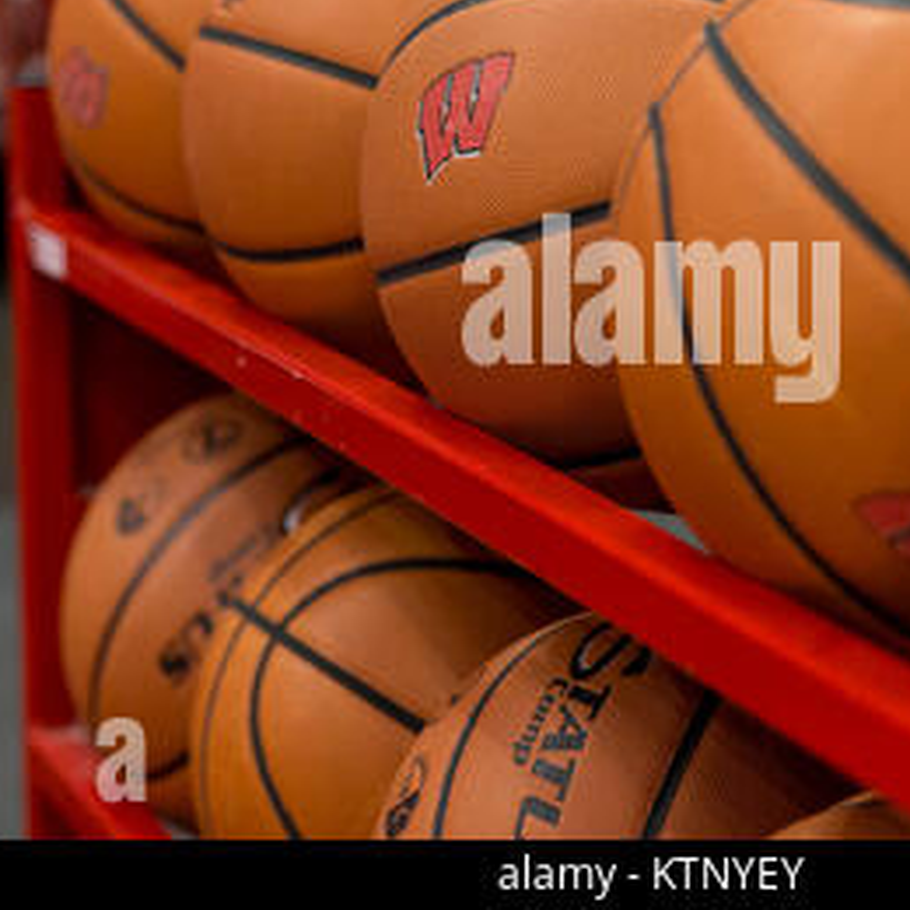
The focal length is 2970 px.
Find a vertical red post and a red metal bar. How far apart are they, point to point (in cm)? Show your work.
Vertical red post: at (43, 418), depth ≈ 183.7 cm
Red metal bar: at (589, 554), depth ≈ 111.5 cm
Difference across the image ≈ 35.4 cm
Depth difference = 183.7 − 111.5 = 72.2 cm
Straight-line distance = √(difference across the image² + depth difference²) = √(35.4² + 72.2²) = 80.4 cm
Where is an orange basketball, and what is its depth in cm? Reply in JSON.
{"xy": [880, 232], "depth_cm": 97.9}
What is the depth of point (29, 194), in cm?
180.4
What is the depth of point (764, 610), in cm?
104.5
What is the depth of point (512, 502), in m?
1.164
